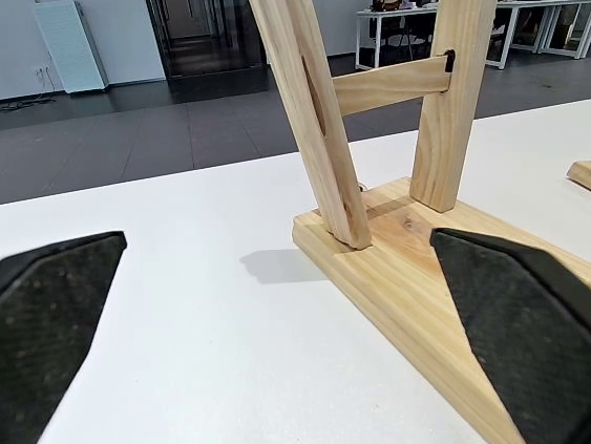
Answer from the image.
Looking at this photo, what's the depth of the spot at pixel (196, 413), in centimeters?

17.9 centimeters

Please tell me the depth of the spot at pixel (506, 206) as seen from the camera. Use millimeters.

344 millimeters

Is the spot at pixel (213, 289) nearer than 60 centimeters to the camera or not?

yes

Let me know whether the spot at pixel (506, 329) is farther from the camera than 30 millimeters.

yes

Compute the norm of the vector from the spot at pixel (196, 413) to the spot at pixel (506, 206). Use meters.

0.353 meters

